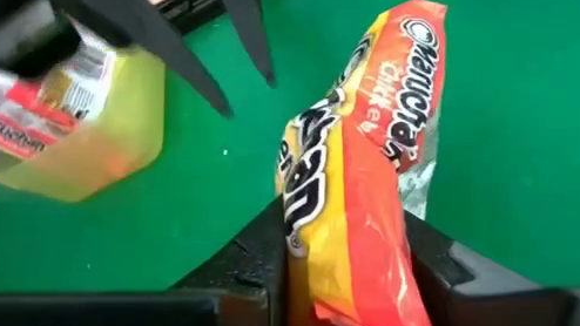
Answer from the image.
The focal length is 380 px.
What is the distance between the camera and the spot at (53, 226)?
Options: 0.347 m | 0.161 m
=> 0.347 m
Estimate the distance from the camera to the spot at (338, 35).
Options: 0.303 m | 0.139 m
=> 0.303 m
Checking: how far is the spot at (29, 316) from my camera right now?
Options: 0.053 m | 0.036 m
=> 0.036 m
